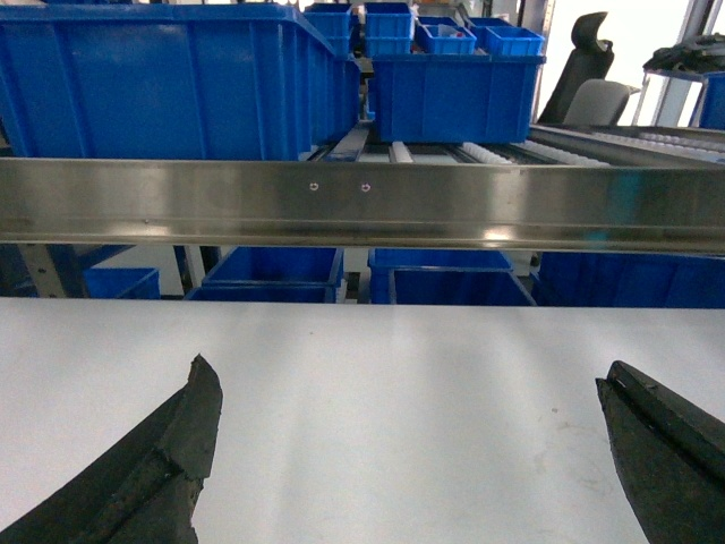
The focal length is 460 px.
farther from camera (point (90,120) vs point (44,270))	point (44,270)
farther from camera (point (659,393) vs point (433,353))	point (433,353)
farther from camera (point (211,167) vs point (393,469))	point (211,167)
point (409,287) distance from viewpoint	130.3 cm
